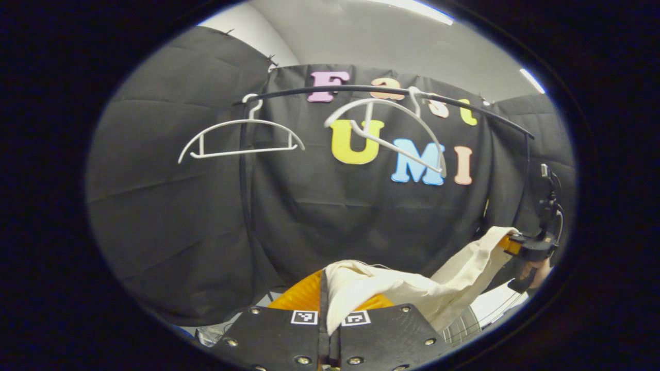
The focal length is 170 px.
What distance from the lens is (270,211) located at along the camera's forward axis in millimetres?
1040

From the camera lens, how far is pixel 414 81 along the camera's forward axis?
1.000 meters

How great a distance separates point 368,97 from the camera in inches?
40.49

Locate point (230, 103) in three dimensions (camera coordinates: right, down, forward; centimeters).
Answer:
(-65.7, -64.0, 80.8)

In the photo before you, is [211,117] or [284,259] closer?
[211,117]

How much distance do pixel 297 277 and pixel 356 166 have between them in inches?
38.45

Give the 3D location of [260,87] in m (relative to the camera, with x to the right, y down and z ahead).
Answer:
(-0.570, -0.940, 1.030)

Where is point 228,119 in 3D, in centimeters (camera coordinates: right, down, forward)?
(-64.3, -49.8, 82.6)

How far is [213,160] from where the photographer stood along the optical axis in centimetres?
77.3

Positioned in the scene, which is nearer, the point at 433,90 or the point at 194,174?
the point at 194,174

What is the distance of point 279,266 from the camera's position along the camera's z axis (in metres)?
1.060

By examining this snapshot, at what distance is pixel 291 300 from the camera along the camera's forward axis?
87 millimetres

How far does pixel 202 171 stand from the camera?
70.3 cm

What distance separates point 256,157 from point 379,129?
2.875 feet

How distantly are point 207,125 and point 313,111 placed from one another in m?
0.739

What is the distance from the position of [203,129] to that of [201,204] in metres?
0.477

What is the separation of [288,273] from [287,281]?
3.99 inches

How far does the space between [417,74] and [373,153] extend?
1.014 metres

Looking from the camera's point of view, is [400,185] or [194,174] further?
[400,185]

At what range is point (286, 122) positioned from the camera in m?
1.104

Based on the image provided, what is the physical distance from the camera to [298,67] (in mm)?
1048
